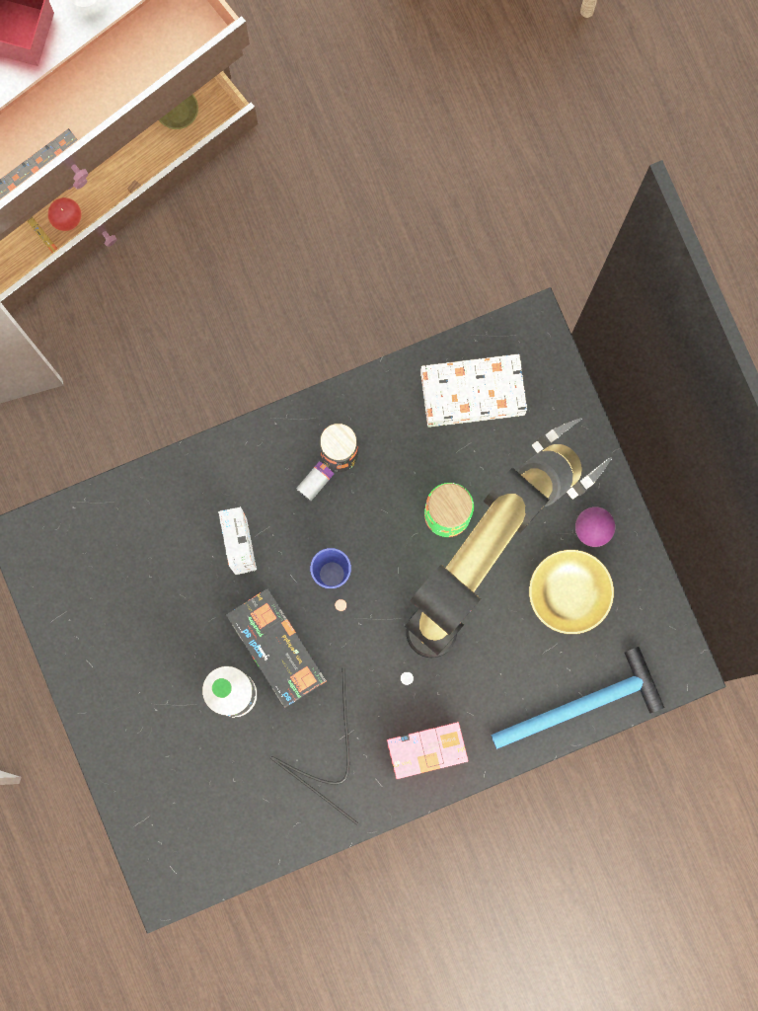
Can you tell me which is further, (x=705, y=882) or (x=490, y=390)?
(x=705, y=882)

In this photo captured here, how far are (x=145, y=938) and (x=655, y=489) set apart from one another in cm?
133.7

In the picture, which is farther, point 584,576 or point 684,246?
point 584,576

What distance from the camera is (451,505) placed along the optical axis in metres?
3.488

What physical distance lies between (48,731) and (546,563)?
1.229m

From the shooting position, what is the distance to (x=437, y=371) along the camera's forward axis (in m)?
3.593

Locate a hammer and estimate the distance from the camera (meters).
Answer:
(589, 702), 3.561 meters

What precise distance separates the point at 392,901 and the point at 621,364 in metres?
1.166

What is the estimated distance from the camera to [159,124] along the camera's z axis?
442.3 centimetres

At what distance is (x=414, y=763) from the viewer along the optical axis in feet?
11.448

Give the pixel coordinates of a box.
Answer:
(426, 750)

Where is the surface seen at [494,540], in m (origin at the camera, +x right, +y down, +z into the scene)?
(0.159, 0.048, 2.943)

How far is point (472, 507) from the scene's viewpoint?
11.501 feet

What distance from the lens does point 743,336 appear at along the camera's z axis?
4.390m

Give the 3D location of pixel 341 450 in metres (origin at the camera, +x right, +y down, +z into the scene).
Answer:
(-0.060, -0.089, 3.489)

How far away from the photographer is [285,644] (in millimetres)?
3546

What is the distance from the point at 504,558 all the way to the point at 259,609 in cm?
42.3

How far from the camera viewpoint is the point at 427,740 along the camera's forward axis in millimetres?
3494

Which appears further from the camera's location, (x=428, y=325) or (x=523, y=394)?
(x=428, y=325)
